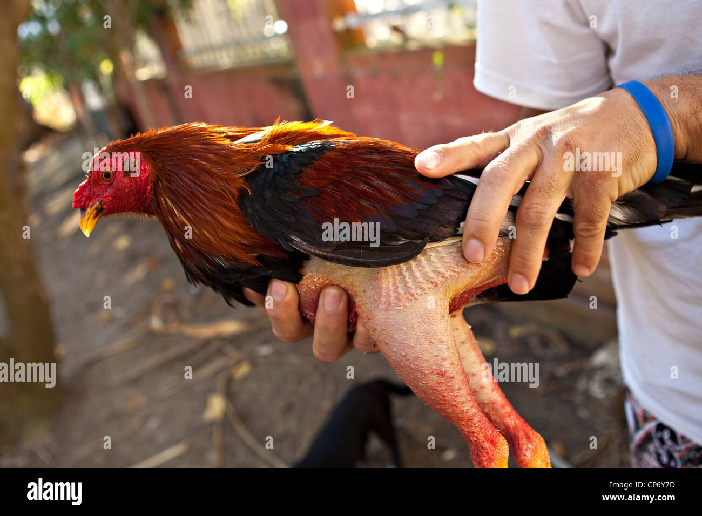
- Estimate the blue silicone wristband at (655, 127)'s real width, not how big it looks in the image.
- 0.5 inches
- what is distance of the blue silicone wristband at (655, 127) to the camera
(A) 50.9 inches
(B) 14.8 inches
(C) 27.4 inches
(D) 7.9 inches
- (B) 14.8 inches
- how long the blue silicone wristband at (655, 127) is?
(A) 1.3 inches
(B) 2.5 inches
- (B) 2.5 inches
